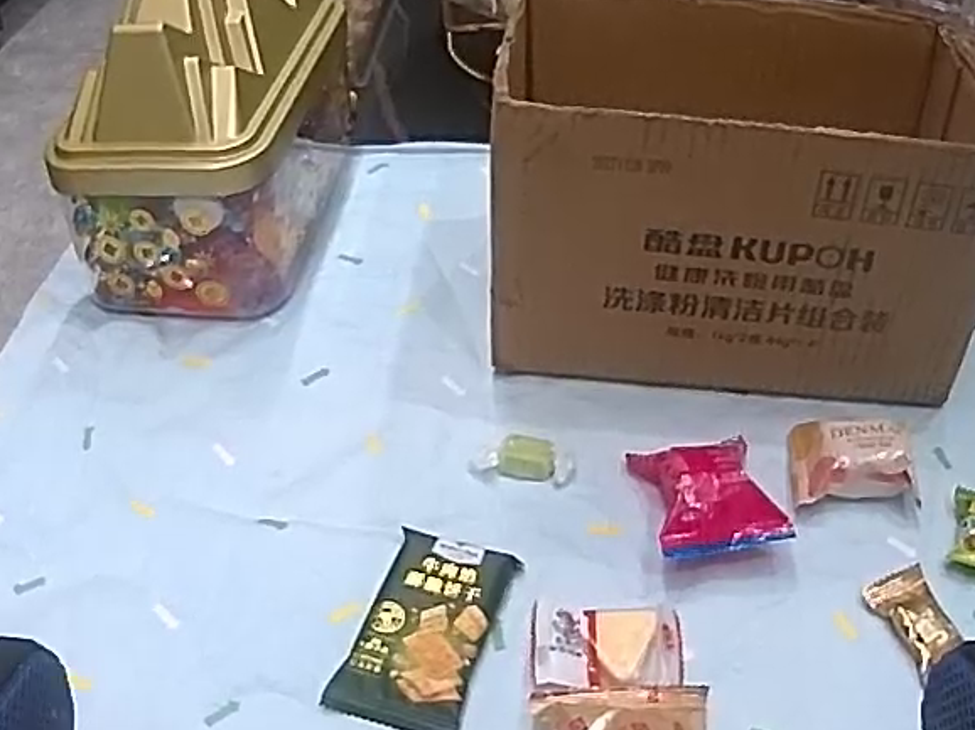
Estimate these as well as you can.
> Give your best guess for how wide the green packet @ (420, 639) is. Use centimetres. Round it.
About 5 centimetres
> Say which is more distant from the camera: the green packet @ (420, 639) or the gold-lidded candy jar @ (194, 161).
The gold-lidded candy jar
